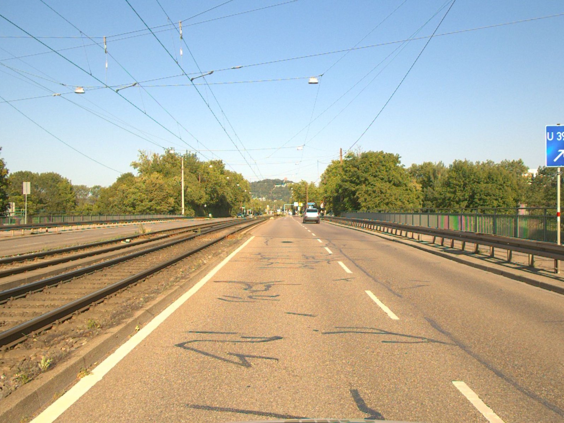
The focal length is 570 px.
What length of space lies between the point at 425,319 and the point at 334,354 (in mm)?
2408

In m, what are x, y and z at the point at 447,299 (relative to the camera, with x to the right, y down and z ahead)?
(2.91, 1.47, 9.93)

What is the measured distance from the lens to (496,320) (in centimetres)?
796

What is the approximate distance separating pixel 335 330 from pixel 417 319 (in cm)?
143

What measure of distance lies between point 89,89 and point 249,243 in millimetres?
16164

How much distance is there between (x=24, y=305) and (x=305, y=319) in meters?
4.48

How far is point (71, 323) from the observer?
24.2 feet

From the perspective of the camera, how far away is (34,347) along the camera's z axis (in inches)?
243

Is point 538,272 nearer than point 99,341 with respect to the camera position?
No

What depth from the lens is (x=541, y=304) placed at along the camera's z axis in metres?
9.39

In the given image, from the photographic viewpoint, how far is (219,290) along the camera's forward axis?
10.9m

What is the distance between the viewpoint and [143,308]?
8089mm

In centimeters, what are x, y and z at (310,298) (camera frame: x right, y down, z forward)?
(50, 145, 999)

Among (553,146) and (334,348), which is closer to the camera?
(334,348)

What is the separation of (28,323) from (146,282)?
12.4ft

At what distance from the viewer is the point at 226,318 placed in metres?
8.09

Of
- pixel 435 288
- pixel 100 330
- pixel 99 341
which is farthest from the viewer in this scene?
pixel 435 288

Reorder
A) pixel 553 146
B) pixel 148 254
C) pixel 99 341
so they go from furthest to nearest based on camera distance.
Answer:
1. pixel 148 254
2. pixel 553 146
3. pixel 99 341

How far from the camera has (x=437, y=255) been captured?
18.6 m

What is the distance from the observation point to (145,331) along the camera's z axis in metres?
7.19

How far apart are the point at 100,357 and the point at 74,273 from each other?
822 centimetres

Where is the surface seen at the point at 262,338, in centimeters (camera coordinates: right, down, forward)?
(-23, 145, 687)

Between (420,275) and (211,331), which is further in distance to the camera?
(420,275)
